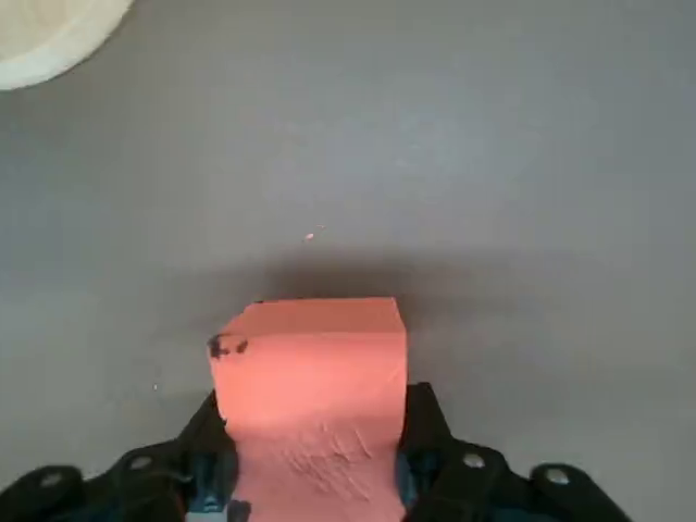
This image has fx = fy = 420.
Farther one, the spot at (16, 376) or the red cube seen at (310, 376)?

The spot at (16, 376)

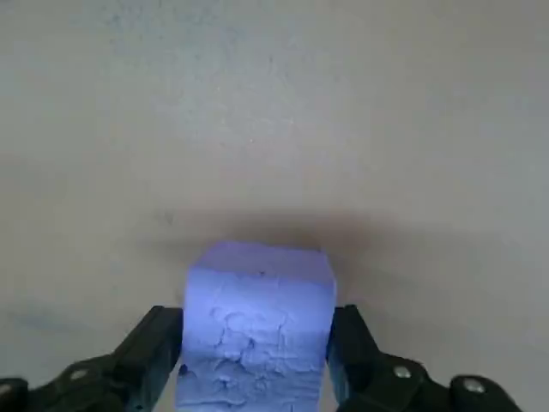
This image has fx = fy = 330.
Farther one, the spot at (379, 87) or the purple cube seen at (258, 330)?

The spot at (379, 87)

